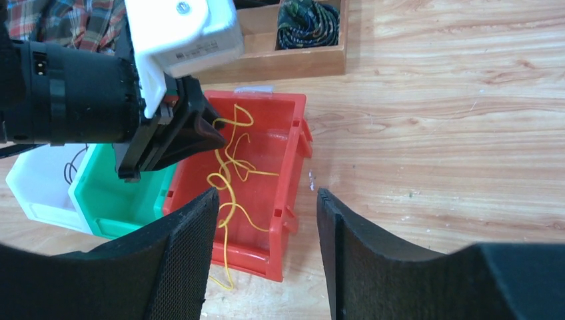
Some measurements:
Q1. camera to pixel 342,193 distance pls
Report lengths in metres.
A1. I'd estimate 0.320 metres.

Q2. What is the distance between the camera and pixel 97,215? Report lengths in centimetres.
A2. Approximately 33.5 centimetres.

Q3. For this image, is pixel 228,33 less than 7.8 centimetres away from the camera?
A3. no

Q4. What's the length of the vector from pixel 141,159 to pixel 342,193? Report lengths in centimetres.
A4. Estimated: 20.7 centimetres.

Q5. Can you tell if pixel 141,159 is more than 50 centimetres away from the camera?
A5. no

